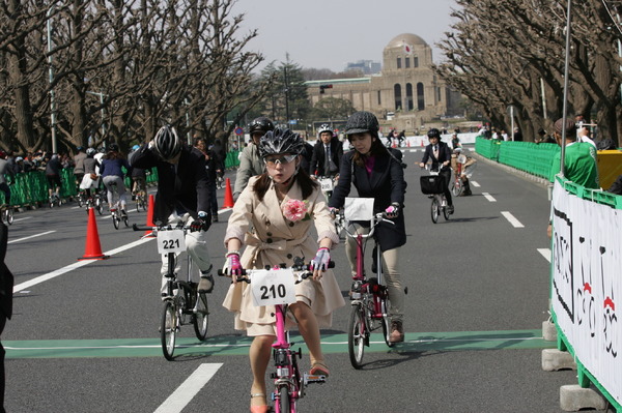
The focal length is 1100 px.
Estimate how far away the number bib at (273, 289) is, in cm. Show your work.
Edges: (250, 287), (295, 287)
True span ≈ 21.3 cm
Span in pixels = 295 − 250 = 45 px
Distance = focal length × true span / span in pixels = 1100 × 21.3 / 45 = 520.7 cm
